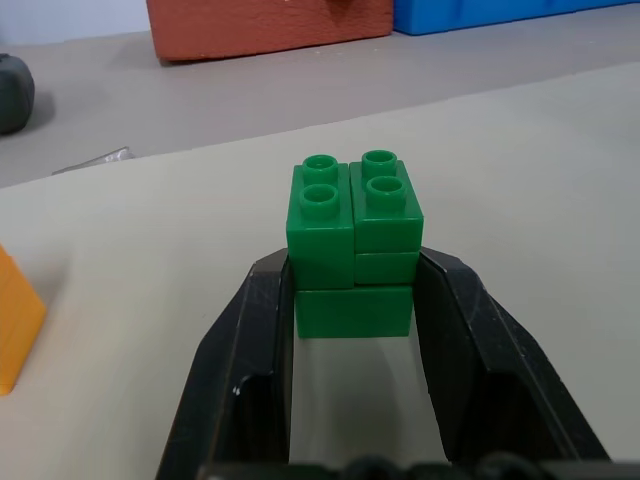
### The cube located at 360,241: more than 5.2 inches from the lens or not?
[A] No [B] Yes
A

### How far off is the spot at pixel 424,19 from whoever took this picture?
[A] 48 inches [B] 27 inches [C] 86 inches [D] 15 inches
D

### Range to the spot at pixel 191,258?
[A] 4 inches [B] 5 inches
B

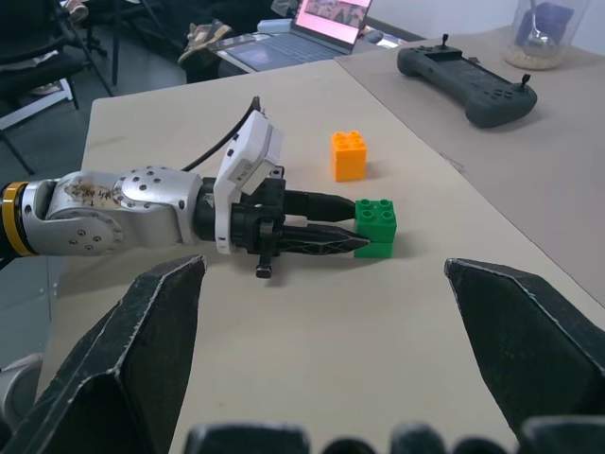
### The spot at pixel 386,204: more than 5 inches from the lens or not?
[A] Yes [B] No
A

### How far off is the spot at pixel 533,23 from whoever took this picture?
[A] 11 inches [B] 21 inches [C] 40 inches [D] 76 inches
B

### Range to the orange-yellow cube located at 349,154?
[A] 14 inches [B] 7 inches
A

